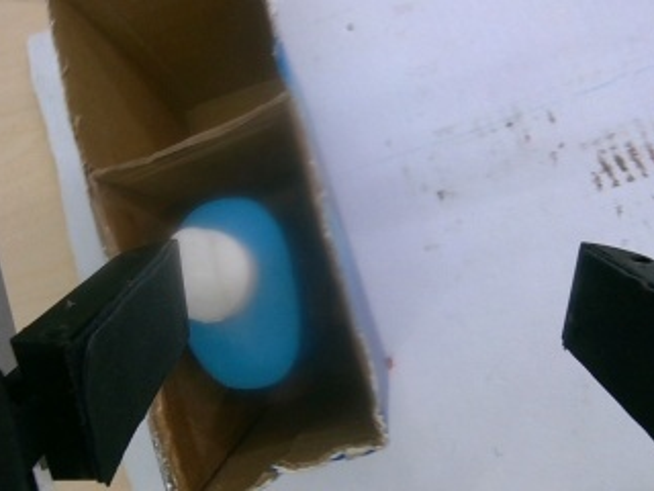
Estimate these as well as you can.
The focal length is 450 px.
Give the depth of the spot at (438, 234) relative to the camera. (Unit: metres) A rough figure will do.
approx. 0.34 meters
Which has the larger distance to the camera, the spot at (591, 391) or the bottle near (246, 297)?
the spot at (591, 391)
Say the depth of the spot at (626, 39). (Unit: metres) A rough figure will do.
approx. 0.33 meters
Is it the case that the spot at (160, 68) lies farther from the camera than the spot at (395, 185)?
no
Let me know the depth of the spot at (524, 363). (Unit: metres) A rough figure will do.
approx. 0.33 meters
